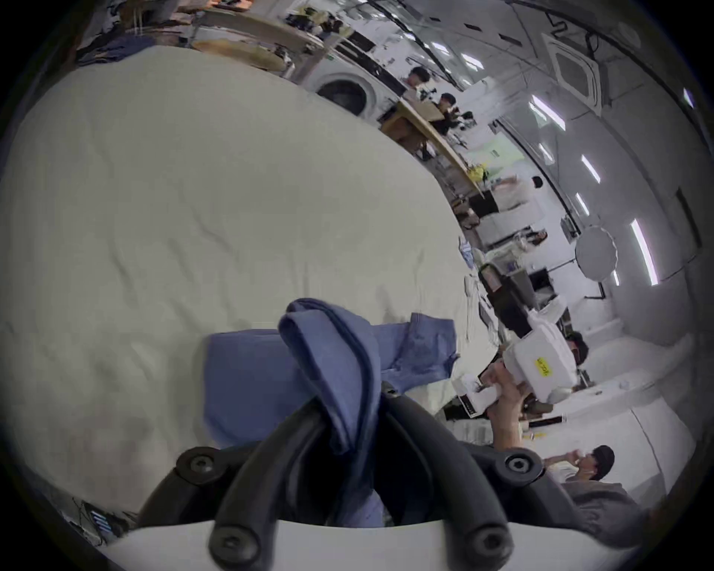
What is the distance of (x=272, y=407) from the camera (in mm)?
185

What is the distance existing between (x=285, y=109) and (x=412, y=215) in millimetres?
504

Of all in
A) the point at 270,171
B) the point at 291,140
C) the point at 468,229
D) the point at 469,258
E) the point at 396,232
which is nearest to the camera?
the point at 270,171

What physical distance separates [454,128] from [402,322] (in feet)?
14.832

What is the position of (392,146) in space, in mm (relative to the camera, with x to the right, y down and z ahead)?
(179, -703, 907)

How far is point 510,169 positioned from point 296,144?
17.526 ft

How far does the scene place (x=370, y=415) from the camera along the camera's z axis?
2.93 inches

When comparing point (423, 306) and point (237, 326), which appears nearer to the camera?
point (237, 326)

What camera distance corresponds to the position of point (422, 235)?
2.092ft

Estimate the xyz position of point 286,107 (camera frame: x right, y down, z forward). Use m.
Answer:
(-0.201, -0.510, 0.440)

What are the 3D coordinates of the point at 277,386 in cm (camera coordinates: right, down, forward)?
(-8.5, 10.6, 19.8)

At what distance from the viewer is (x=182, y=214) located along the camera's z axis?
0.628 feet

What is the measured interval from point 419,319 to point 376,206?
0.302 meters

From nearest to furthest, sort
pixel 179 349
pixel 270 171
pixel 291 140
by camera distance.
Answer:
pixel 179 349 < pixel 270 171 < pixel 291 140

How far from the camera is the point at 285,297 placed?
0.254 metres

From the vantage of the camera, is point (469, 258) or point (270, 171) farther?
point (469, 258)

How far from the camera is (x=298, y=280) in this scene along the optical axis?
0.909 ft

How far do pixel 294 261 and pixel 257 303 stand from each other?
0.083 m

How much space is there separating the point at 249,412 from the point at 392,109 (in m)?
1.740

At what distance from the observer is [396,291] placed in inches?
16.63

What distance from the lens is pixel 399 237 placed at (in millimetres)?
521

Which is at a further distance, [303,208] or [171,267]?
[303,208]

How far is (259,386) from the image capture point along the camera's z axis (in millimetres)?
187
